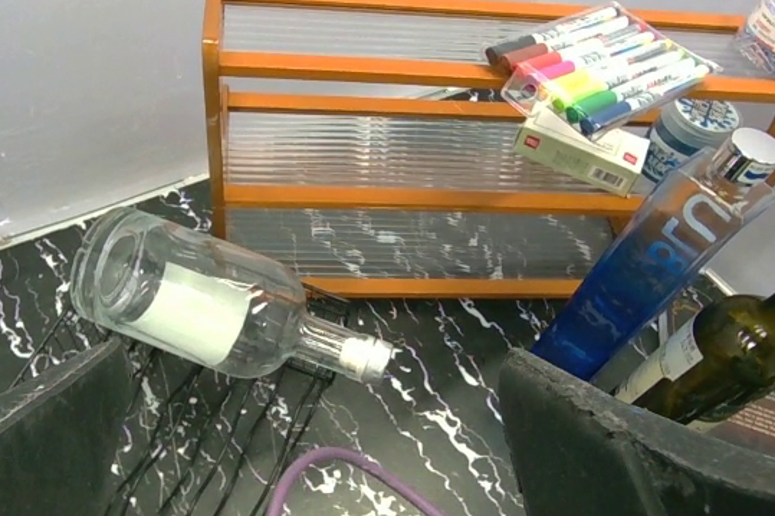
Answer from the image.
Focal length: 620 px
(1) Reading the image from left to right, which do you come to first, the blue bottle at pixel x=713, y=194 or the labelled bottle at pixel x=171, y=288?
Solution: the labelled bottle
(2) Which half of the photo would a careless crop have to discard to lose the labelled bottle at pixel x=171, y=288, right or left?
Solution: left
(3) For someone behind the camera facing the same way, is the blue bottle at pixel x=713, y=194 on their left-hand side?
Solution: no
